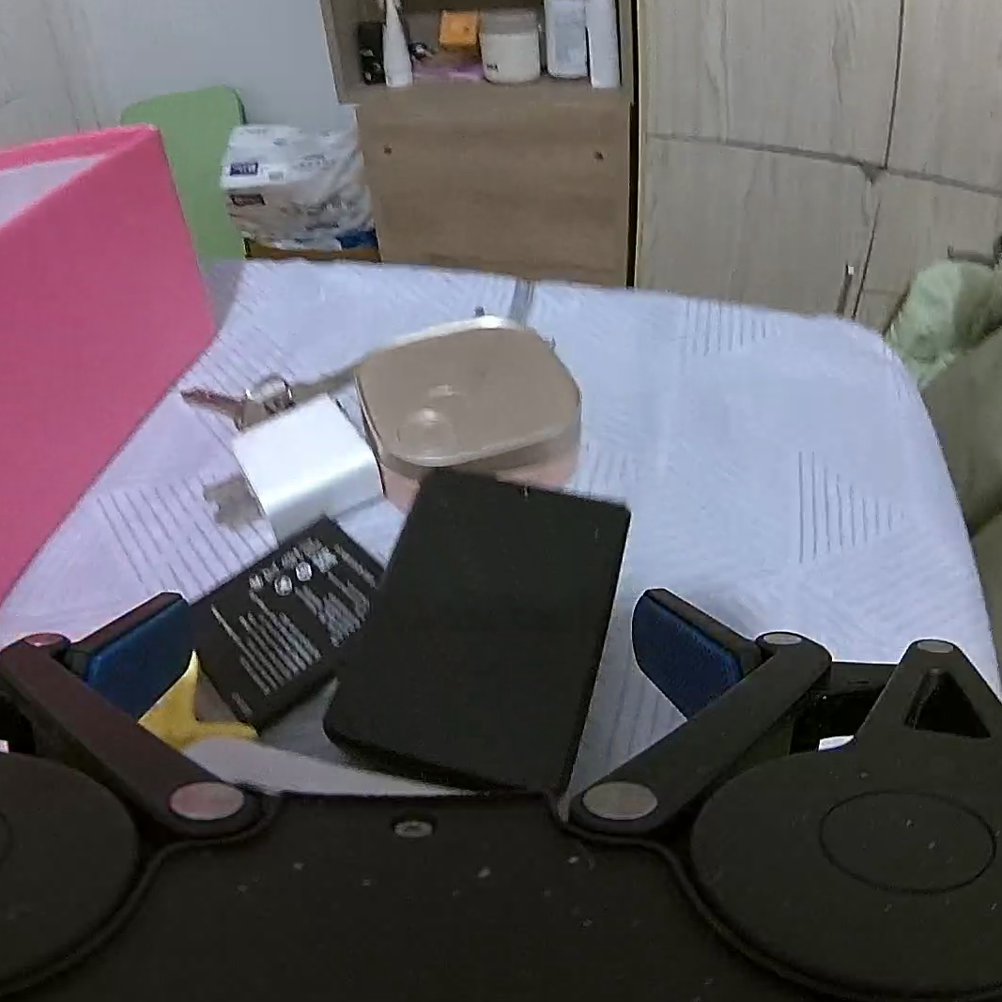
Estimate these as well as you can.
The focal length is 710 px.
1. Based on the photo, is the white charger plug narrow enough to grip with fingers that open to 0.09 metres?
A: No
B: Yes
B
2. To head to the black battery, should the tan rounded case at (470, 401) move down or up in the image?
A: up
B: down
B
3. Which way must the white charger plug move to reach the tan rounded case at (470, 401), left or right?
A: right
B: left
A
